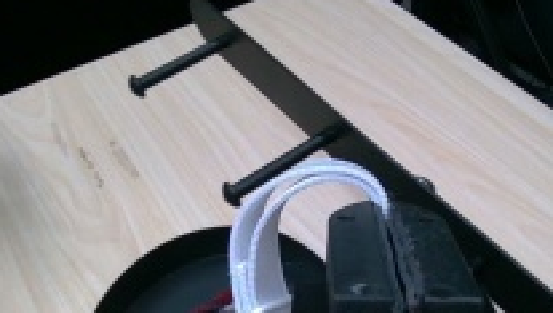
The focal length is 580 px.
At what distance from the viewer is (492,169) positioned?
16.81 inches

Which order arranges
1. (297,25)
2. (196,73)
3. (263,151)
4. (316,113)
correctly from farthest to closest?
(297,25), (196,73), (263,151), (316,113)

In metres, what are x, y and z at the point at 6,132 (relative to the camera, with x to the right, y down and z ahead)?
(-0.225, -0.019, 0.508)

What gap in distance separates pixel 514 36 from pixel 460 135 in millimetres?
1147

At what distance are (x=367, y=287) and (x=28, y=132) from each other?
48.4 centimetres

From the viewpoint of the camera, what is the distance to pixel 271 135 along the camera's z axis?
1.559 feet

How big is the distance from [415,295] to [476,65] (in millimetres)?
483

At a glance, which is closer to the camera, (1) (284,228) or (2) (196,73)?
(1) (284,228)

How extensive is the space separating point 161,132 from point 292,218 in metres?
0.146

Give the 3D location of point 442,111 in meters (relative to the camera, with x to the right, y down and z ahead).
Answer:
(0.138, -0.038, 0.479)

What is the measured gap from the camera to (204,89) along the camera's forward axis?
525 mm

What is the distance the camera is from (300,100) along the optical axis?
0.670 feet

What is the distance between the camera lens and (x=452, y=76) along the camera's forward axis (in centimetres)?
51.0

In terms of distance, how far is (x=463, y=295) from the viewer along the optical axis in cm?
7.1

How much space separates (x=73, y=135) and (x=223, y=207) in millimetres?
157

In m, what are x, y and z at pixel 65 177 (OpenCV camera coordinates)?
(-0.162, 0.017, 0.462)

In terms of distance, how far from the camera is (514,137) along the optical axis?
450mm

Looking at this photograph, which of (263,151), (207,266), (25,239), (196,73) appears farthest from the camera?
(196,73)

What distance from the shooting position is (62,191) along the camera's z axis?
453 millimetres

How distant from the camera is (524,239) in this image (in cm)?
37.9

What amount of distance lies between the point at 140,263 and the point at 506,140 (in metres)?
0.290

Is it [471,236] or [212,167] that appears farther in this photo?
[212,167]

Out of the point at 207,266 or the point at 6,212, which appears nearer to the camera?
the point at 207,266
